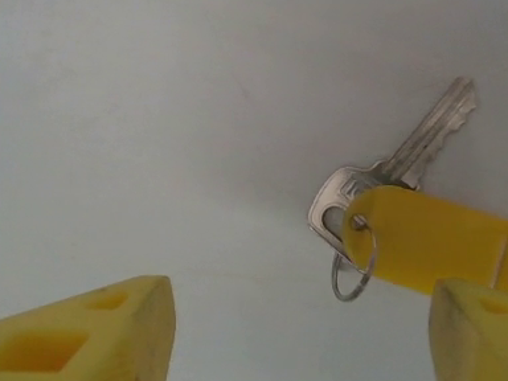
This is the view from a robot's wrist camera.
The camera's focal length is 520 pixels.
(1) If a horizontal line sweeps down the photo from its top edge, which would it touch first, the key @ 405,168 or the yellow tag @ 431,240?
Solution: the key
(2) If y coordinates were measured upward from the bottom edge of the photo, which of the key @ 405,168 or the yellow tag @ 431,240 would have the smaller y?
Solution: the yellow tag
